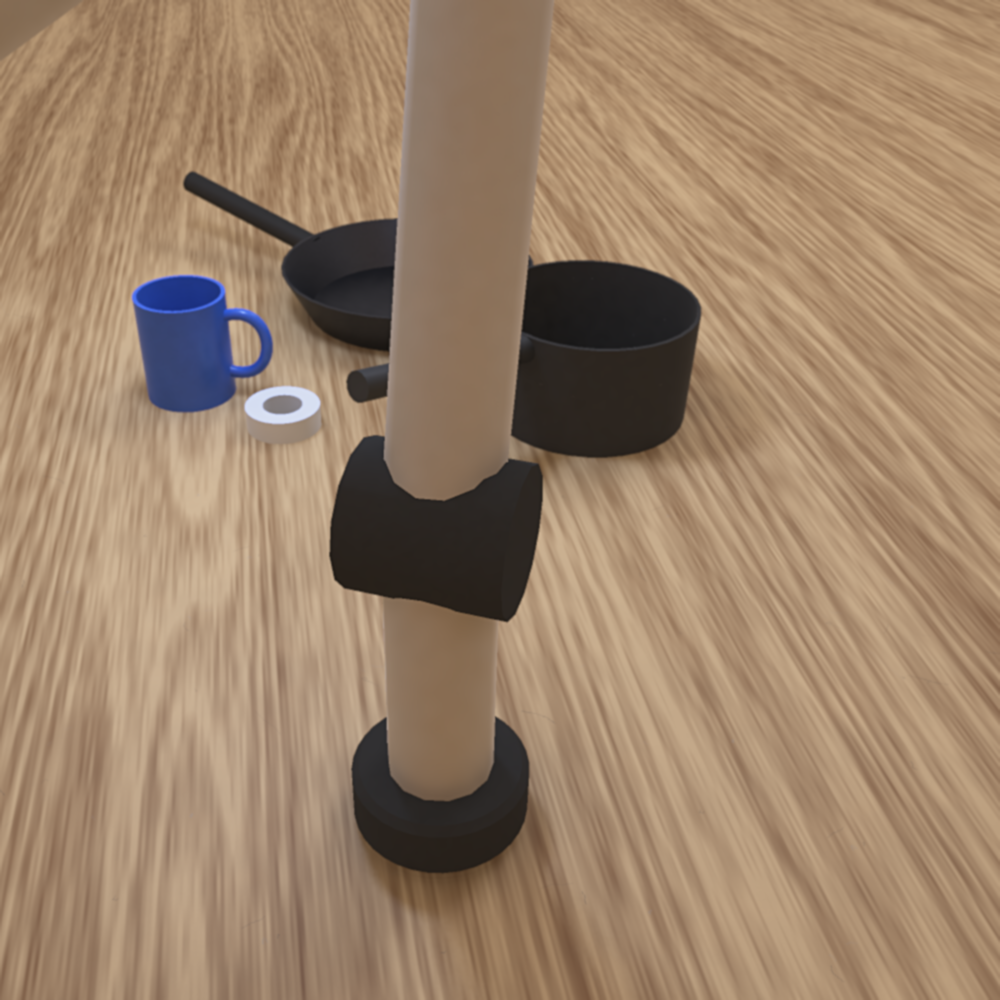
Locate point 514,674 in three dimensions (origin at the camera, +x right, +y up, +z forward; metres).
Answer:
(0.009, -0.106, 0.694)

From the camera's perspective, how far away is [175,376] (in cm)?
91.9

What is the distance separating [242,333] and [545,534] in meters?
0.407

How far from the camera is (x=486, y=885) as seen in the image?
1.866 ft

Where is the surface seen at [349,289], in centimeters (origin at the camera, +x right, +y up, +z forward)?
(-14.9, 20.9, 113.6)

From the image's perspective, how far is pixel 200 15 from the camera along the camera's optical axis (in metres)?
2.125

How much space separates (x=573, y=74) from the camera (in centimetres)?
185.2

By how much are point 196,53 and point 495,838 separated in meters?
1.683

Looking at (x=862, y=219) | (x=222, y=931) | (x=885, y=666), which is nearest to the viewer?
(x=222, y=931)

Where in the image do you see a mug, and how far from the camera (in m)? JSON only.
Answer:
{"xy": [192, 342], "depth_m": 0.905}

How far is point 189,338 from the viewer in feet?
2.961

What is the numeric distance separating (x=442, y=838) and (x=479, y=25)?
0.365 metres

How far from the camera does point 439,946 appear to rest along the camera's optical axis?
540 millimetres

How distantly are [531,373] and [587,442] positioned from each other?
7.0 centimetres

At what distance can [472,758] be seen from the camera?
1.830 ft

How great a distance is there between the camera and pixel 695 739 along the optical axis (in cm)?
65.4

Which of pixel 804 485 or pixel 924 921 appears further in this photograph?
pixel 804 485

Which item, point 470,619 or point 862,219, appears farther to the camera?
point 862,219
